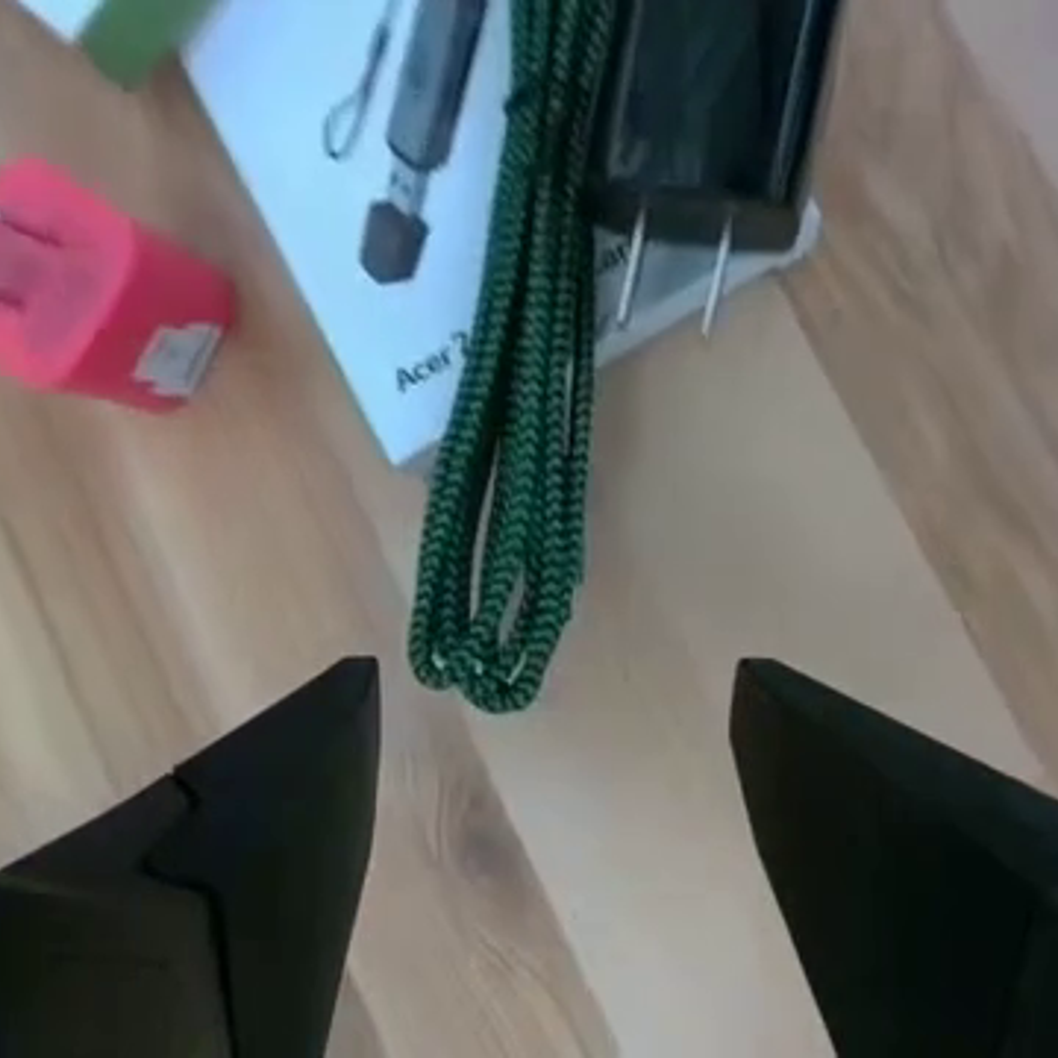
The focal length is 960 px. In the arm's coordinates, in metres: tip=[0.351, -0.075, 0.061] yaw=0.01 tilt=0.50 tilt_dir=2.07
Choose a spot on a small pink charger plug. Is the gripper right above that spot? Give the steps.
Small pink charger plug: at (89, 307)
Going straight down, the gripper lands at: (627, 674)
Offset right in the picture ≈ -0.083 m
Offset up in the picture ≈ 0.063 m
Picture right, in the arm's axes = (cos(yaw), sin(yaw)) = (cos(0.01), sin(0.01)) = (1.000, 0.010)
Picture up, in the arm's axes = (-sin(yaw), cos(yaw)) = (-0.010, 1.000)
Move = offset right · picture right + offset up · picture up = -0.083 · (1.000, 0.010) + 0.063 · (-0.010, 1.000) = (-0.084, 0.062) m
Target = tip + move = (0.351, -0.075) + (-0.084, 0.062) = (0.267, -0.013) m
Length of the move = √((-0.084)² + 0.062²) = 0.104 m
Lined up (within 0.02 m)? 0.104 ≥ 0.02, so no
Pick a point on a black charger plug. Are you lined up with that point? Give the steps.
Black charger plug: at (721, 69)
Going straight down, the gripper lands at: (627, 674)
Offset right in the picture ≈ 0.021 m
Offset up in the picture ≈ 0.083 m
Picture right, in the arm's axes = (cos(yaw), sin(yaw)) = (cos(0.01), sin(0.01)) = (1.000, 0.010)
Picture up, in the arm's axes = (-sin(yaw), cos(yaw)) = (-0.010, 1.000)
Move = offset right · picture right + offset up · picture up = 0.021 · (1.000, 0.010) + 0.083 · (-0.010, 1.000) = (0.020, 0.083) m
Target = tip + move = (0.351, -0.075) + (0.020, 0.083) = (0.371, 0.008) m
Length of the move = √(0.020² + 0.083²) = 0.085 m
Lined up (within 0.02 m)? 0.085 ≥ 0.02, so no
